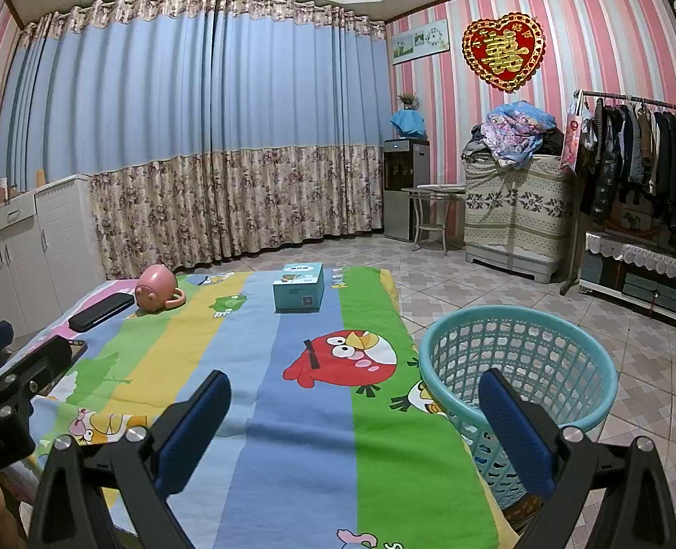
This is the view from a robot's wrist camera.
Input: How far away from the viewer does the point at [437, 121] sit?
A) 180.3 centimetres
B) 264.0 centimetres
C) 123.1 centimetres
Output: B
Input: The point at [283, 461] closer than the point at [284, 496]?
A) Yes
B) No
Output: B
Input: is the camera less than 300 centimetres away from the point at [492, 252]
A) Yes
B) No
Output: A
Input: Which of the two, the point at [400, 416] or the point at [172, 250], is further from the camera?
A) the point at [172, 250]
B) the point at [400, 416]
Output: A
